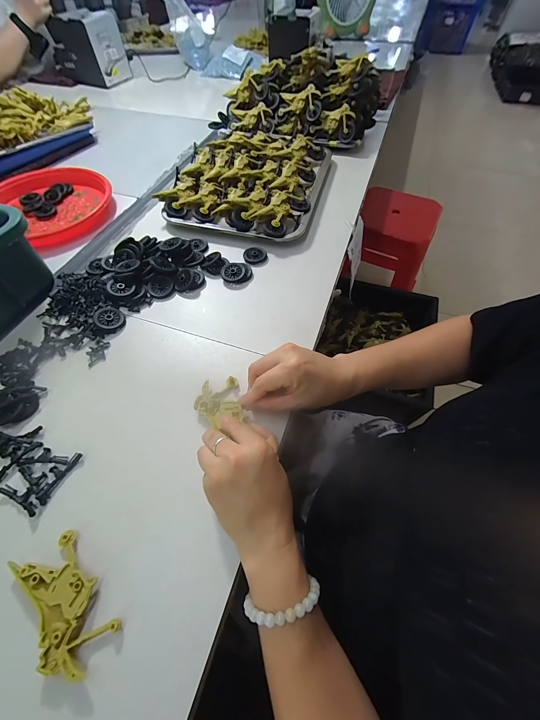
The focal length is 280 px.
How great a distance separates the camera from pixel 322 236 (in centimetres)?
49.9

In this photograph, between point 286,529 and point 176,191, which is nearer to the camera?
point 286,529

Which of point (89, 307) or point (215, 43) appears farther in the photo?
point (215, 43)

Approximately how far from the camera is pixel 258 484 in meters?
0.22

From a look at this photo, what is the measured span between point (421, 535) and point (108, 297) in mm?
538

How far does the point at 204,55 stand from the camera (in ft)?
3.38

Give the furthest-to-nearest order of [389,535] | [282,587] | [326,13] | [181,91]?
1. [326,13]
2. [181,91]
3. [389,535]
4. [282,587]

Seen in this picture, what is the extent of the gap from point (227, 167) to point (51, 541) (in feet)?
2.11

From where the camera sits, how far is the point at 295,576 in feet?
0.69

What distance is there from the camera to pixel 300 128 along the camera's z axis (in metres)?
0.67

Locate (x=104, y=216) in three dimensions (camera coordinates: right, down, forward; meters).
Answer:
(-0.308, -0.266, 0.517)

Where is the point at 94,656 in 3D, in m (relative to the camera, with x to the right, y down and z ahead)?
(-0.133, 0.224, 0.211)

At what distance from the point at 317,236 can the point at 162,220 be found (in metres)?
0.28

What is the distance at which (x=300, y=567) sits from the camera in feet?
0.70

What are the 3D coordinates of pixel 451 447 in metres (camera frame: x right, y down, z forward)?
(0.251, 0.121, 0.387)

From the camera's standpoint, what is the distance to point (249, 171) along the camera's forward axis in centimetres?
54.0

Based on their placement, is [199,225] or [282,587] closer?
[282,587]

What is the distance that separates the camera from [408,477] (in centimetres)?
40.1

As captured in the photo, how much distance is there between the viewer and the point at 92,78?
0.95 metres

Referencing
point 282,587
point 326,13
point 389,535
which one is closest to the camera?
point 282,587

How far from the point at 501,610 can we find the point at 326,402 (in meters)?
0.27

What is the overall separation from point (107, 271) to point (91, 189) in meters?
0.28

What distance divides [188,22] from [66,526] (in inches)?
60.12
